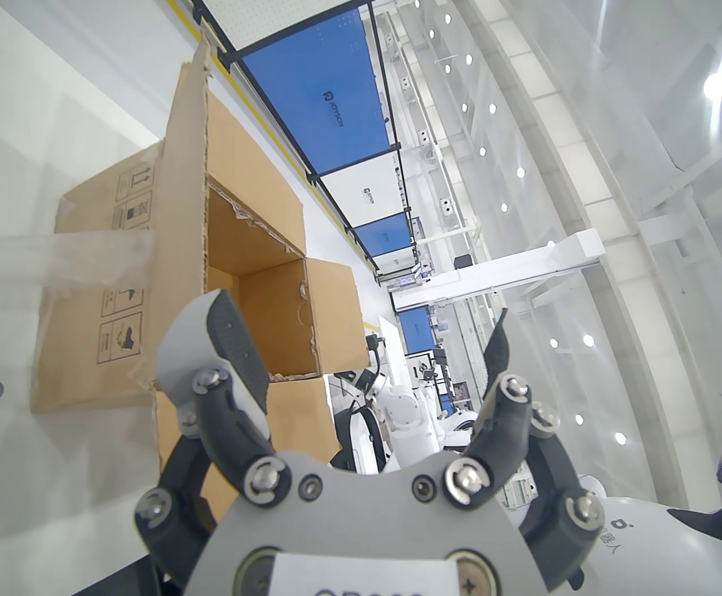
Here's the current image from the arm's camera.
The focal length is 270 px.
- What's the spatial distance between the point at <331, 250> and the point at <386, 148> (metres)?
- About 1.36 metres.
- the depth at the point at <343, 65> (metres)?
- It's 2.12 metres away.
- Which object has the greater depth, the point at <331, 250> or the point at <589, 461>?
- Farther: the point at <589, 461>
